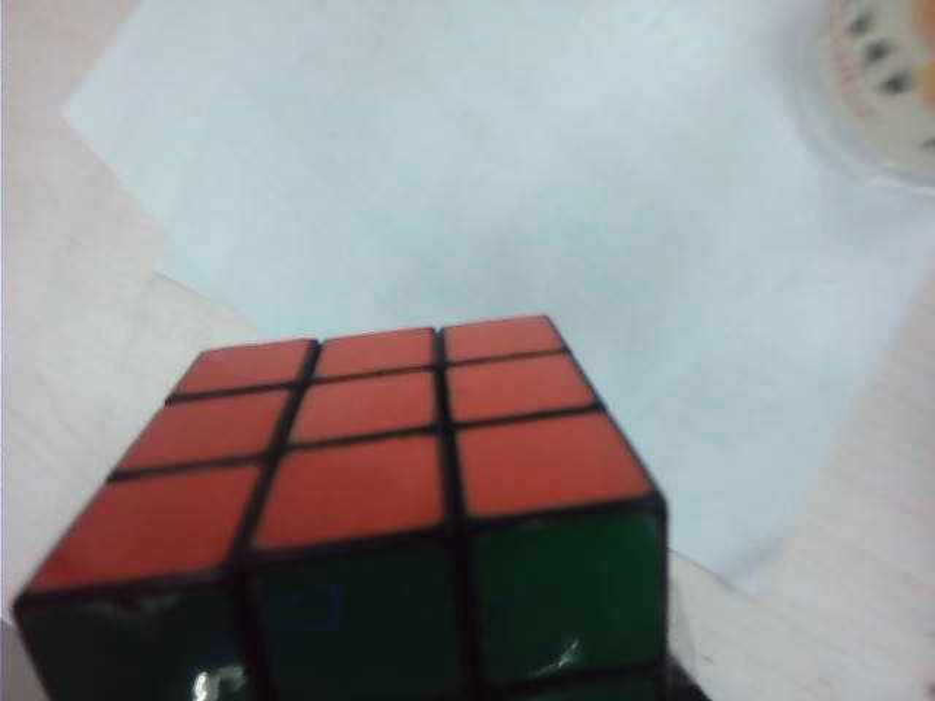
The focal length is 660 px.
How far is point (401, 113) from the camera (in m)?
0.206
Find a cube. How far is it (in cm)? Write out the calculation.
Position in the image: (406, 511)
Edges: (86, 508), (665, 508)
Span in the image = 665 - 86 = 579 px
Physical span ≈ 6.1 cm
Depth = focal length * physical span / span in the image = 660 * 6.1 / 579 = 7.0 cm
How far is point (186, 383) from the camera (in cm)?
10.1
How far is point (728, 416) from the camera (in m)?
0.186
